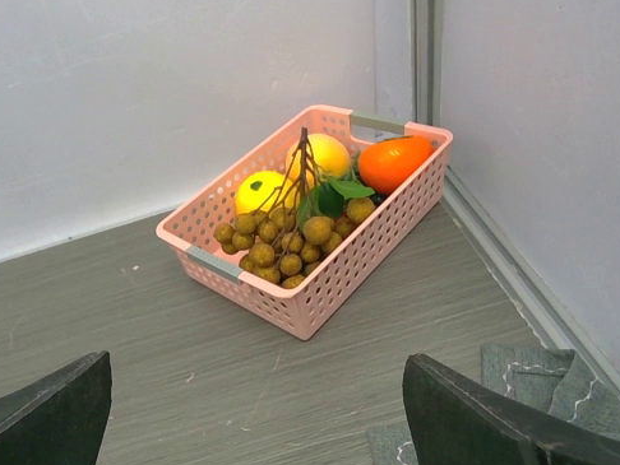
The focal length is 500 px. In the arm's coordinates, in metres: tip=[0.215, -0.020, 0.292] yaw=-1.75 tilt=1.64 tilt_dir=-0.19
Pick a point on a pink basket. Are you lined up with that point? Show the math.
Pink basket: pixel (301, 310)
Where the gripper would land if it went straight down: below the picture
Error right in the picture ≈ -0.015 m
Error up in the picture ≈ 0.230 m
Picture right, in the arm's axes = (cos(yaw), sin(yaw)) = (cos(-1.75), sin(-1.75)) = (-0.178, -0.984)
Picture up, in the arm's axes = (-sin(yaw), cos(yaw)) = (0.984, -0.178)
Move = error right * picture right + error up * picture up = -0.015 * (-0.178, -0.984) + 0.230 * (0.984, -0.178) = (0.229, -0.026) m
New position = tip + move = (0.215, -0.020) + (0.229, -0.026) = (0.444, -0.046) m
Distance to move = sqrt(0.229^2 + (-0.026)^2) = 0.230 m
Lined up (within 0.02 m)? 0.230 >= 0.02, so no
